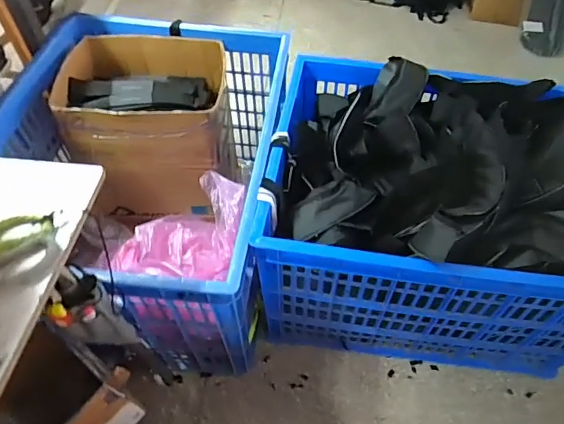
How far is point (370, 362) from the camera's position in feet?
3.79

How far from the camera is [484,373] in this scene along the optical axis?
1.10 m

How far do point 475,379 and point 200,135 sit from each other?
3.134ft

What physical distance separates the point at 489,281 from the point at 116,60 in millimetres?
1153

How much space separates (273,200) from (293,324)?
0.43 meters

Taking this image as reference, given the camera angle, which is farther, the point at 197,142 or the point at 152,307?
the point at 197,142

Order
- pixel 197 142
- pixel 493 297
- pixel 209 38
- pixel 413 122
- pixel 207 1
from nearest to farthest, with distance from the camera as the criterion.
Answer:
pixel 493 297, pixel 413 122, pixel 197 142, pixel 209 38, pixel 207 1

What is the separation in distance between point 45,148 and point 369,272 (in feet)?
2.98

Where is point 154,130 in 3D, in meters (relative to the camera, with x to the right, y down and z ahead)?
(-0.303, -0.194, 1.101)

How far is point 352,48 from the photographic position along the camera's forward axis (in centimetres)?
192.1

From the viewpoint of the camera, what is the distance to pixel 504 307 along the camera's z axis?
861mm

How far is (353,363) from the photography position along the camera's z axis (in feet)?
3.80

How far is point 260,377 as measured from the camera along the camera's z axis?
114.4 cm

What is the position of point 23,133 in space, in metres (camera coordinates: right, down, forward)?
(-0.623, -0.187, 1.138)

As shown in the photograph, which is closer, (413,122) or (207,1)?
(413,122)

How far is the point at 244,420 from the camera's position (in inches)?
42.35

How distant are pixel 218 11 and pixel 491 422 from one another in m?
2.06

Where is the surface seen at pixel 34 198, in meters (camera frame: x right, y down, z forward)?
(-0.391, -0.019, 0.740)

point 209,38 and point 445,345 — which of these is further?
point 209,38

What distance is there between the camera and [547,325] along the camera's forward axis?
3.011 feet

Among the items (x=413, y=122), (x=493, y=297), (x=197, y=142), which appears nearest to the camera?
(x=493, y=297)

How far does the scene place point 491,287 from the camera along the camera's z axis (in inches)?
32.32

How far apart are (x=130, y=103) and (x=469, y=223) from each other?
0.89 m
